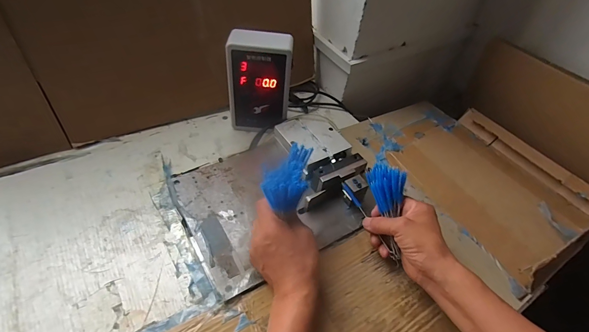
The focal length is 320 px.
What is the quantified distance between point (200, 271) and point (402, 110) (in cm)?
57.2

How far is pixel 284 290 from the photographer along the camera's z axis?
14.35 inches

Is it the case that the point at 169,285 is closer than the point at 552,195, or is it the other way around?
the point at 169,285

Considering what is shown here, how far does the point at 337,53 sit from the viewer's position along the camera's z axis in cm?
67.5

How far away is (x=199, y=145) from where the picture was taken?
1.987ft

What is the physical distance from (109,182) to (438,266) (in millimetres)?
505

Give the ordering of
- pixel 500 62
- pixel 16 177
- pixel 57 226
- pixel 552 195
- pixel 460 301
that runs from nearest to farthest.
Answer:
pixel 460 301 → pixel 57 226 → pixel 16 177 → pixel 552 195 → pixel 500 62

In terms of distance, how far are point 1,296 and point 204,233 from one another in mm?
246

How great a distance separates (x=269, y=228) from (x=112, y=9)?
47.3 centimetres

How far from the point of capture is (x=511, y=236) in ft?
1.708

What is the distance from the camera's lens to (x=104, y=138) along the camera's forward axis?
591 mm

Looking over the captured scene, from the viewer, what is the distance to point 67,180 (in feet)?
1.694

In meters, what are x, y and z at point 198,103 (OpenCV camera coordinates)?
(-0.196, -0.128, 0.648)

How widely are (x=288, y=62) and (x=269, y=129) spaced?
0.140 meters

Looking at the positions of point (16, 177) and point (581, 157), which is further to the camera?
point (581, 157)

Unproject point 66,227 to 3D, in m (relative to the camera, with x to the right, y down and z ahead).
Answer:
(-0.330, 0.089, 0.460)

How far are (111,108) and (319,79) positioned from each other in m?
0.460

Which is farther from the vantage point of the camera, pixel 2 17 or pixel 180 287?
pixel 2 17

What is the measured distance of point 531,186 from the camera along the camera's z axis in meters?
0.623

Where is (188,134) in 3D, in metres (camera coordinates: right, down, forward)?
(-0.208, -0.062, 0.624)

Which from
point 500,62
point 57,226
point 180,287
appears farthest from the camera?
point 500,62

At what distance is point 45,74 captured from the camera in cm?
52.0

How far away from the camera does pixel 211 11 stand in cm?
59.2
